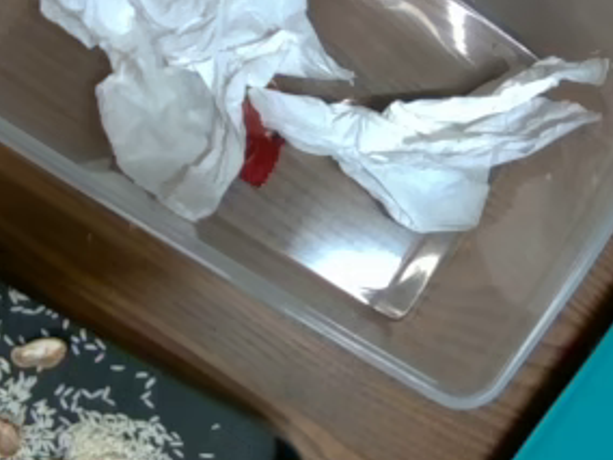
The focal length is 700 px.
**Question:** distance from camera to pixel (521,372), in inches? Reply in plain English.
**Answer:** The range from the camera to pixel (521,372) is 15.0 in.

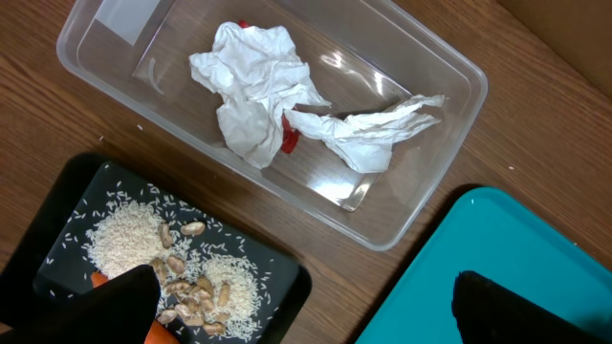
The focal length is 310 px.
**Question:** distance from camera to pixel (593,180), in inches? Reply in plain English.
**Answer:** The range from the camera to pixel (593,180) is 15.9 in.

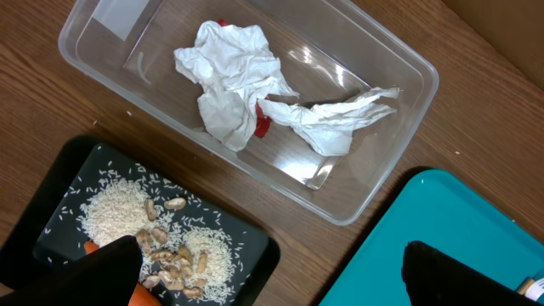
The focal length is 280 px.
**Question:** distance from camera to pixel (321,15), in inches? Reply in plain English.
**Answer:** The range from the camera to pixel (321,15) is 12.1 in.

